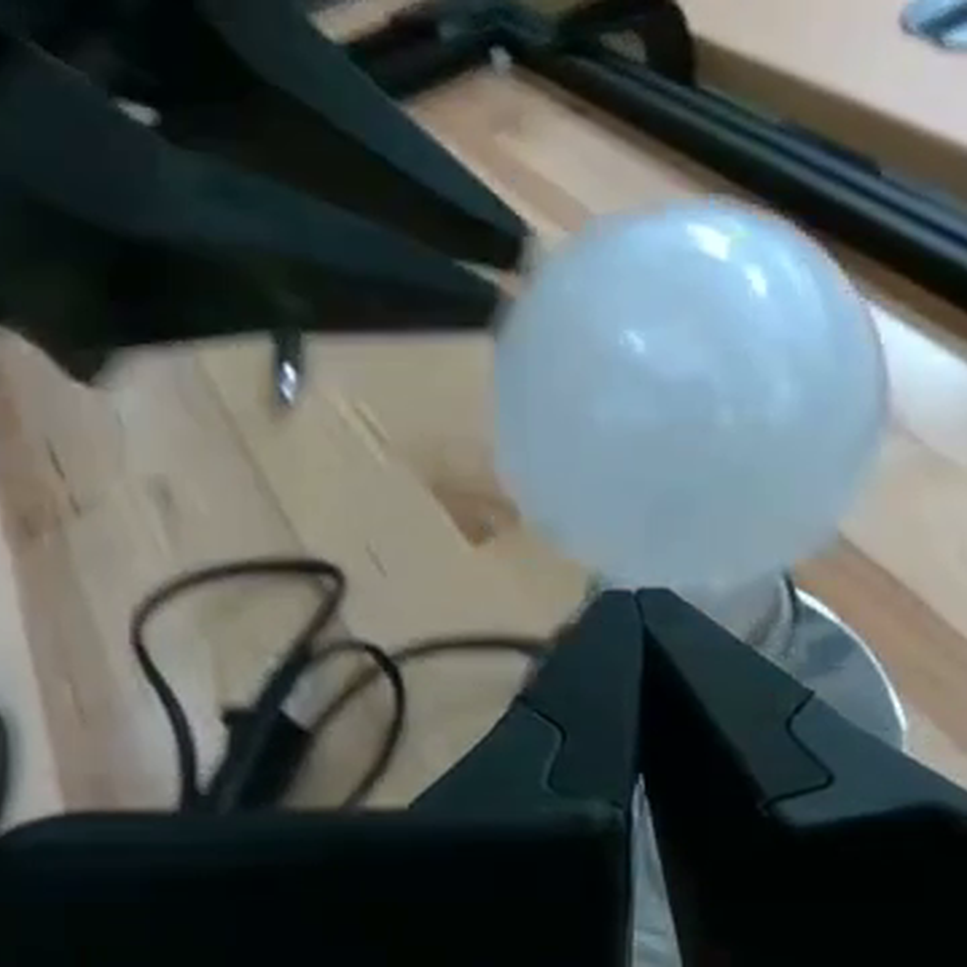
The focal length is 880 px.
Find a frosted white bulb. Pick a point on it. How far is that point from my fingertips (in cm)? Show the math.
Where the fingertips would meet: pixel (662, 631), depth ≈ 10.9 cm
Frosted white bulb: pixel (691, 363), depth ≈ 10.3 cm
Forward = object depth - fingertip depth = 10.3 - 10.9 = -0.6 cm
Right of the fingertips ≈ 0.3 cm
Down from the fingertips ≈ -3.2 cm
Total distance = √(forward² + right² + down²) = √((-0.6)² + 0.3² + (-3.2)²) = 3.3 cm
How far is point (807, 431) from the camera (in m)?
0.107
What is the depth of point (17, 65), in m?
0.120
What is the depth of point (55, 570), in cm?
31.0
